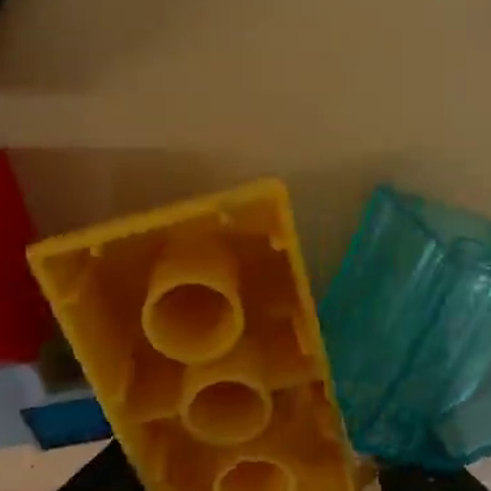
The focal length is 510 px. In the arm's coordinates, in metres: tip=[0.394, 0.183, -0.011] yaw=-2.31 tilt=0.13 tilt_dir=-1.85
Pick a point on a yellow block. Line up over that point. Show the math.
Yellow block: pixel (298, 432)
Spot straight below the gripper: (271, 444)
Gap right in the picture: about 0.003 m
Gap up in the picture: about 0.013 m
Picture right, in the arm's axes = (cos(yaw), sin(yaw)) = (cos(-2.31), sin(-2.31)) = (-0.674, -0.739)
Picture up, in the arm's axes = (-sin(yaw), cos(yaw)) = (0.739, -0.674)
Move = gap right * picture right + gap up * picture up = 0.003 * (-0.674, -0.739) + 0.013 * (0.739, -0.674) = (0.008, -0.011) m
Target = tip + move = (0.394, 0.183) + (0.008, -0.011) = (0.402, 0.172) m
Length of the move = sqrt(0.008^2 + (-0.011)^2) = 0.014 m
Already lined up (within 0.02 m)? 0.014 < 0.02, so yes
